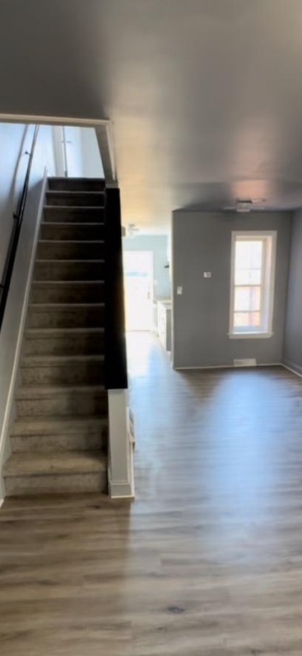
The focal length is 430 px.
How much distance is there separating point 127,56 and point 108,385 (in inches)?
64.8

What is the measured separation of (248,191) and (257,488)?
3249 millimetres

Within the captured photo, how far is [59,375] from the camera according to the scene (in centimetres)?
349

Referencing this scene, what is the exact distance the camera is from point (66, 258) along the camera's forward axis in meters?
4.53

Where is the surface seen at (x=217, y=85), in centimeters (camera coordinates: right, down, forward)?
(29, -101, 203)

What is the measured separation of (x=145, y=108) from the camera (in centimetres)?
236

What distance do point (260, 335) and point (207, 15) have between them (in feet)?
18.4

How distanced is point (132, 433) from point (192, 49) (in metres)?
2.63

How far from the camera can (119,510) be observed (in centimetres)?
264

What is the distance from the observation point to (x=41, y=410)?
327 centimetres

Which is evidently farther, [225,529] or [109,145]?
[109,145]

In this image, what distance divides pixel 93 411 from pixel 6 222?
152 centimetres

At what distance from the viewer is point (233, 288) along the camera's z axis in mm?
6638

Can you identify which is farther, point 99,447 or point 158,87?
point 99,447

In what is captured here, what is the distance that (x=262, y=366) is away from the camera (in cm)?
678

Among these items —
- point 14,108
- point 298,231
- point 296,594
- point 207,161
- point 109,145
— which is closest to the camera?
point 296,594

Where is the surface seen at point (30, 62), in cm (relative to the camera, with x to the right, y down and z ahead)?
(-45, -97, 182)

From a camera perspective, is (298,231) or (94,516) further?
(298,231)

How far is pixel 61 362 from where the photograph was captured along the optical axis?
3509 millimetres

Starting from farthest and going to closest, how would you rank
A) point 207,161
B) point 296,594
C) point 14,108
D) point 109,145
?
point 207,161 → point 109,145 → point 14,108 → point 296,594

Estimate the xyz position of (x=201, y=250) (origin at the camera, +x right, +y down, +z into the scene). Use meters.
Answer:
(0.74, -1.05, 6.54)

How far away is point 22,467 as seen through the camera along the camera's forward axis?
2880 millimetres

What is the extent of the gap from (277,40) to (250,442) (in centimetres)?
290
